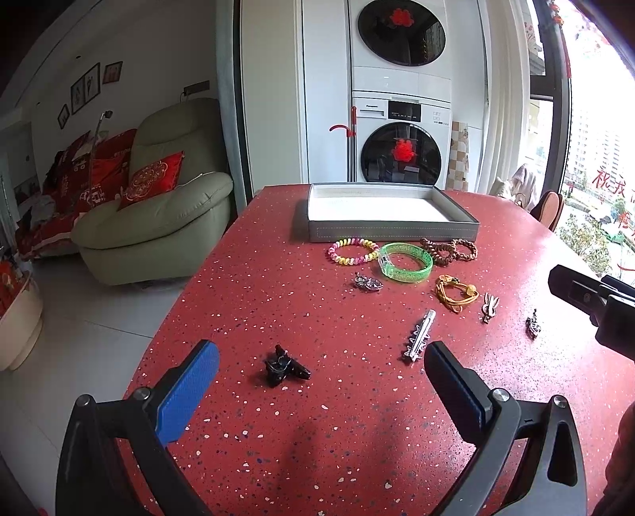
Estimate the extra distance from the camera to the grey tray at pixel column 391, row 232 compared with the red speckled table at pixel column 318, row 437.
Estimated 0.210 meters.
Taking the surface at column 391, row 426 as the closer one, how much farther is the surface at column 268, row 369?
Something like 0.030 meters.
How far into the scene is the surface at column 406, row 473, counting from the camera?
Somewhere near 0.118 meters.
what is distance of the green armchair at pixel column 159, row 214 to the camera
0.863 meters from the camera.
what is distance of the surface at column 239, row 136 to the camera
1.010 meters from the camera.
Is the surface at column 174, row 312 or is the surface at column 464, row 404 the farther one from the camera?
Probably the surface at column 174, row 312.
